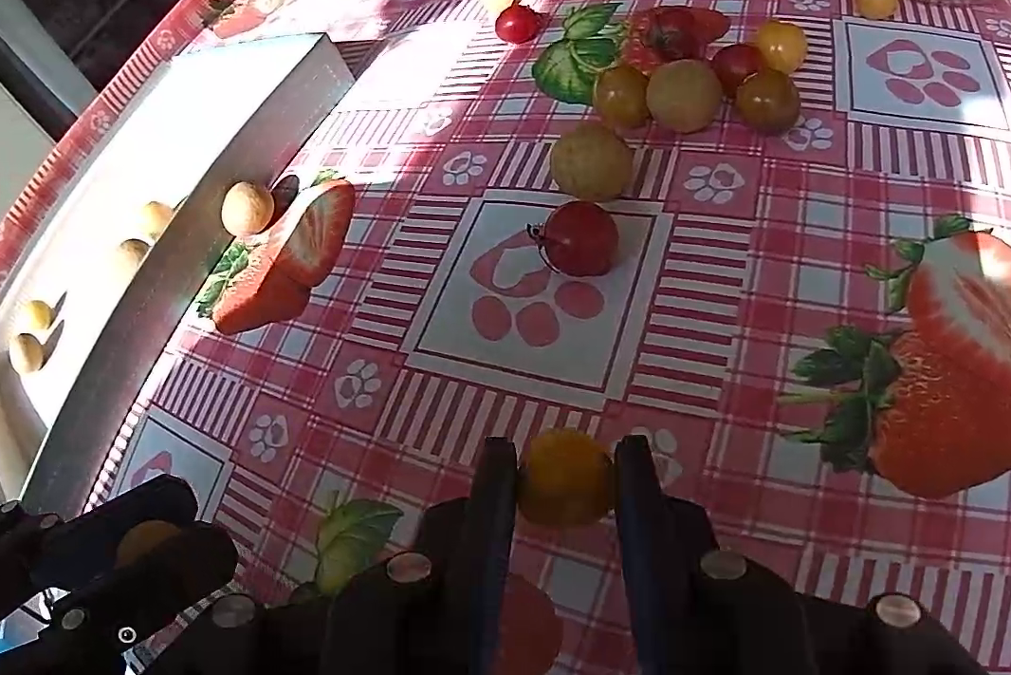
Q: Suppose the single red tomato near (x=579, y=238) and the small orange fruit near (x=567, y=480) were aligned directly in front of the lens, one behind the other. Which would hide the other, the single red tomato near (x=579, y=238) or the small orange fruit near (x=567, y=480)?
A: The small orange fruit
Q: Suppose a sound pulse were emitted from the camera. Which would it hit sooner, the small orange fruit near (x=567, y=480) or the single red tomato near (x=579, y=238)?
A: The small orange fruit
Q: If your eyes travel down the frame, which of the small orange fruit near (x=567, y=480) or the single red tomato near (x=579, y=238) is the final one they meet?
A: The small orange fruit
